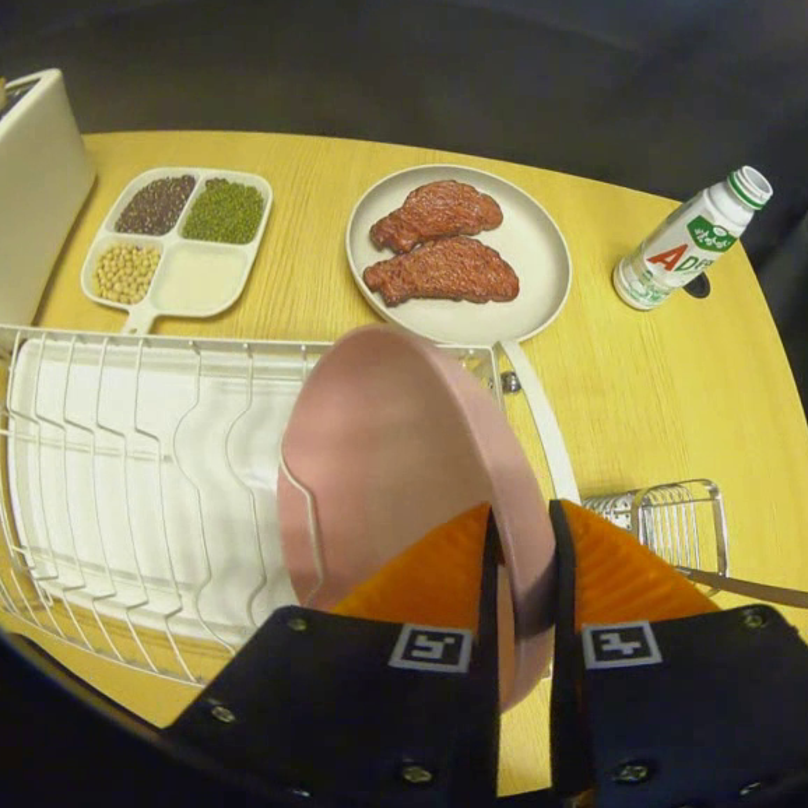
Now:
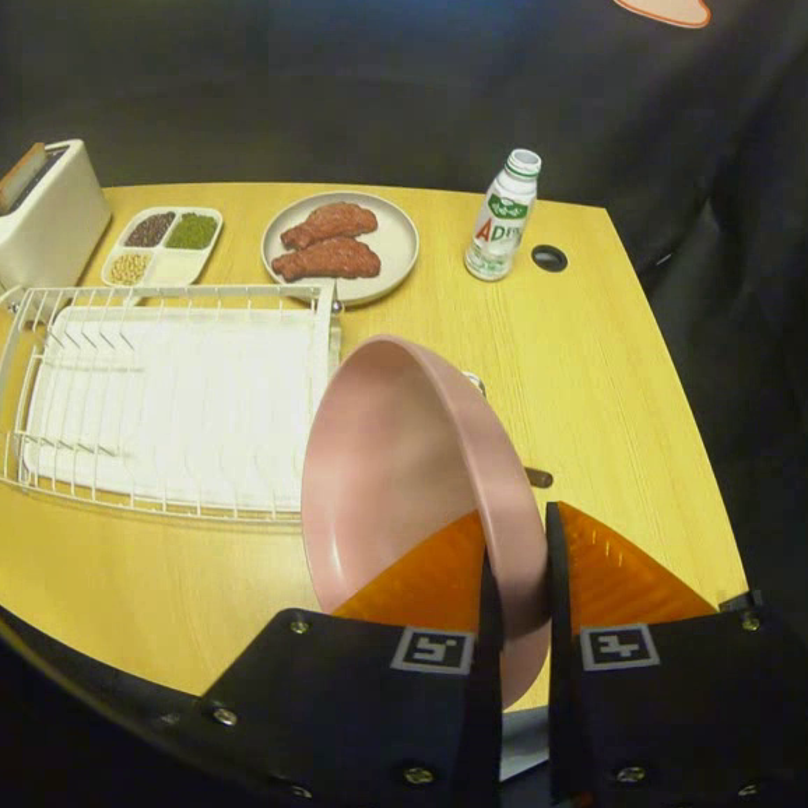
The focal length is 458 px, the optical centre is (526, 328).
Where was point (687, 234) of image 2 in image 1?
[779, 245]
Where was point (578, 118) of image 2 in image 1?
[743, 114]
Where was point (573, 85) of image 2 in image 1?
[747, 79]
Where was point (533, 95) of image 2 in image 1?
[703, 79]
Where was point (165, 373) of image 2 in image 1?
[217, 460]
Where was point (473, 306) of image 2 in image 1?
[631, 345]
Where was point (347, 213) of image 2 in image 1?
[462, 198]
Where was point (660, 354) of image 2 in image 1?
[795, 400]
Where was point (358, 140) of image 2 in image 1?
[473, 96]
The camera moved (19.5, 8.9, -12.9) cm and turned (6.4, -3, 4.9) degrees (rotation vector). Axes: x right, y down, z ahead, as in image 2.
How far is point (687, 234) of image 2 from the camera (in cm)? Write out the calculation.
In image 1: (779, 245)
Lens distortion: too large to triangulate
Depth ≈ 93.1 cm
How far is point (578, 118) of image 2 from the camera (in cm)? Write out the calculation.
In image 1: (743, 114)
Lens distortion: too large to triangulate
Depth ≈ 64.0 cm
